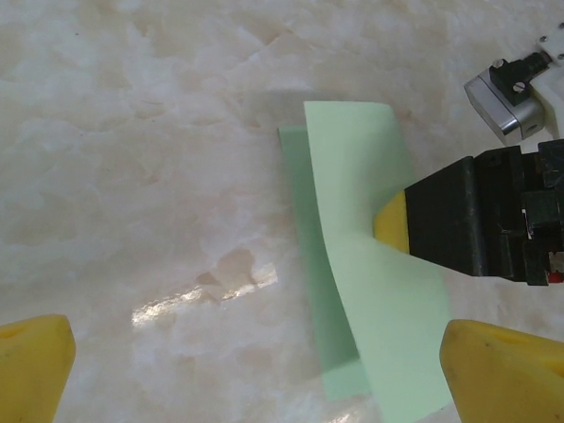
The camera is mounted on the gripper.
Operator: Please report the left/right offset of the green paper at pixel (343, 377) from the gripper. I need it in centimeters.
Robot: right 5.7
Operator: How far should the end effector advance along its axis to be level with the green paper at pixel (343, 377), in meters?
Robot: 0.099
